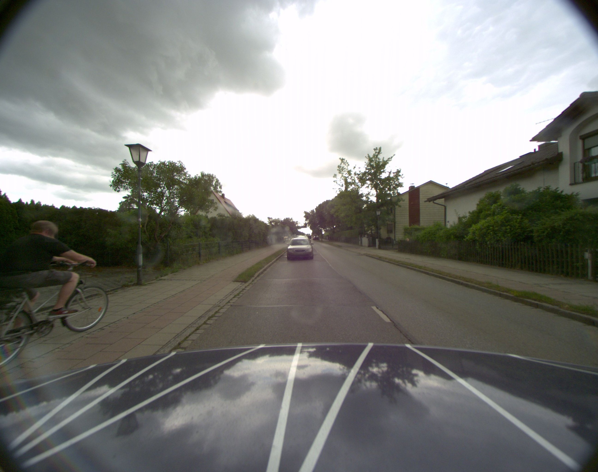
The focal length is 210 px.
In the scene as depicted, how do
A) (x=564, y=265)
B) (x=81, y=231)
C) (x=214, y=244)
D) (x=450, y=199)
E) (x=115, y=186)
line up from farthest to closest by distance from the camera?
(x=450, y=199) → (x=214, y=244) → (x=81, y=231) → (x=115, y=186) → (x=564, y=265)

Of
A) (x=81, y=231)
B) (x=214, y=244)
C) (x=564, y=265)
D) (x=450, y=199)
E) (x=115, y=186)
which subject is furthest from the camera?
(x=450, y=199)

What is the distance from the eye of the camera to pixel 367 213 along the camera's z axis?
101 feet

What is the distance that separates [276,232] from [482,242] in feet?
110

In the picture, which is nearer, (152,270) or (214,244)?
(152,270)

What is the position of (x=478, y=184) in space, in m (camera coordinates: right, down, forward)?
(11.75, -3.53, 13.84)

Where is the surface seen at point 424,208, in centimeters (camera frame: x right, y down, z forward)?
(1690, -405, 2849)

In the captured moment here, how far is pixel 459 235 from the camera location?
11.1 m

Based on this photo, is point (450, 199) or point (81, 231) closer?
point (81, 231)

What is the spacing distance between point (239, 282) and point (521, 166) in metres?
17.2

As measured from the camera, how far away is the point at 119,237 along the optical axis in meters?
8.66

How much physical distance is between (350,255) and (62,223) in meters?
16.9

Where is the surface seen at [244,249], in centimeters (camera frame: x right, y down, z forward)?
(-491, 97, 1851)

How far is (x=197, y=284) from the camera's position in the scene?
285 inches

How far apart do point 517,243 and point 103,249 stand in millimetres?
16960

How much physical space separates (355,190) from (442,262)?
70.2 feet

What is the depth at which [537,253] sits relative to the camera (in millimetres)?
7021

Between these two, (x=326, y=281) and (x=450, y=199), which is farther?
(x=450, y=199)

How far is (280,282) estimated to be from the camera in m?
7.67

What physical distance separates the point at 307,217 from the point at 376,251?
164ft

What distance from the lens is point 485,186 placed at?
14323mm

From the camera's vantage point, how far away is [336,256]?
1622 centimetres

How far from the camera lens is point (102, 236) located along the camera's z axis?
912 cm
